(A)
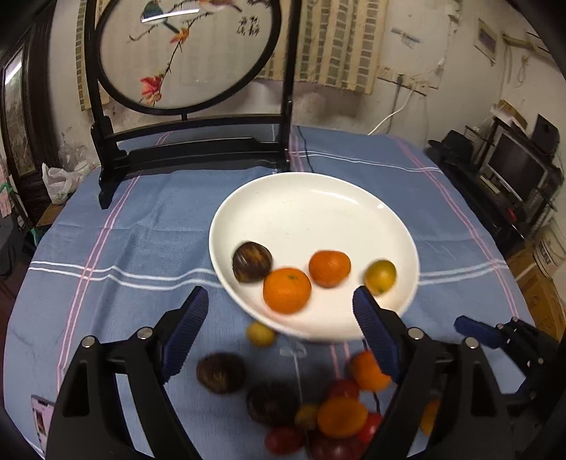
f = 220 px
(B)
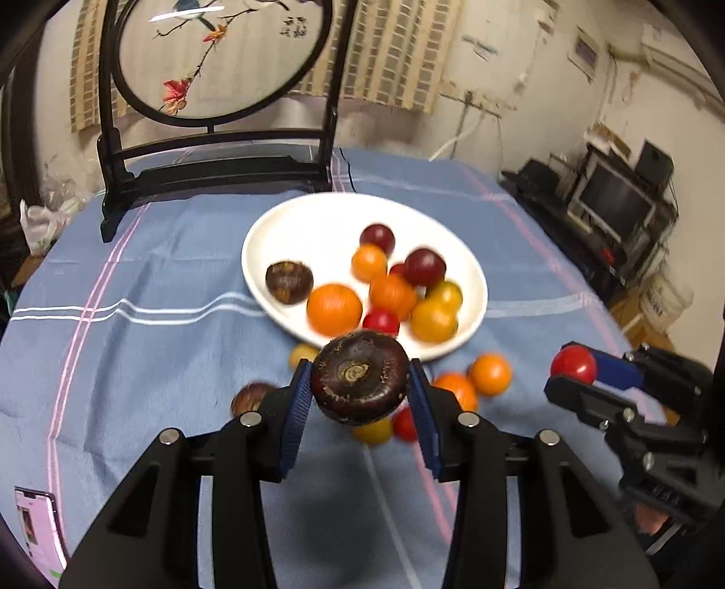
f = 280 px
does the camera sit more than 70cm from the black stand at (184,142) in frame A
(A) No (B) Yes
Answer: (A)
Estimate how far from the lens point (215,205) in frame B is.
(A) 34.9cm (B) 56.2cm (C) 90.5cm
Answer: (A)
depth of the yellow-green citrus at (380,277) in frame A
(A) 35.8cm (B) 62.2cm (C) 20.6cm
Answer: (C)
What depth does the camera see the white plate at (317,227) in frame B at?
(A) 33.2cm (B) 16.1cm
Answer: (A)
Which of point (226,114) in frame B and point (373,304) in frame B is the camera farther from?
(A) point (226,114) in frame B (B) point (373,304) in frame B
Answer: (A)
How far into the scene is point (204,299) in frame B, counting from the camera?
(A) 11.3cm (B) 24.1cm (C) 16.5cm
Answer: (B)
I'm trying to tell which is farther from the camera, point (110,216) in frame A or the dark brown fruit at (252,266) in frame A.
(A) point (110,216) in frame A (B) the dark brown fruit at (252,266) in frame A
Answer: (A)
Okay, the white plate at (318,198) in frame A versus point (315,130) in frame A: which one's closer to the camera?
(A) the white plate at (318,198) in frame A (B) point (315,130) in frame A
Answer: (A)
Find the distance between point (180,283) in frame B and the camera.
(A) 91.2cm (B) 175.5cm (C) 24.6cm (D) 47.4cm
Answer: (C)
